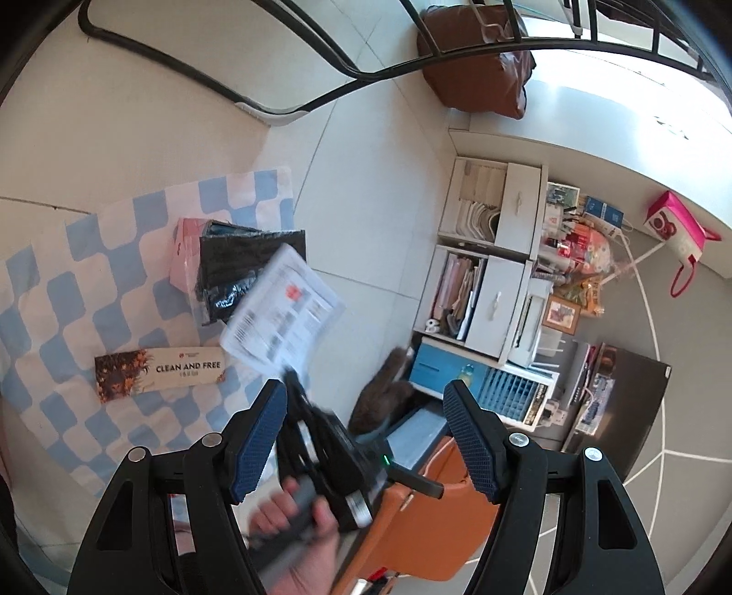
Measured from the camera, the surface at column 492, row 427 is 75 mm away.
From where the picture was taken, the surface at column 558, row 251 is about 1054 mm away.
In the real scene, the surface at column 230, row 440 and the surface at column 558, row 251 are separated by 1404 mm, point to point.
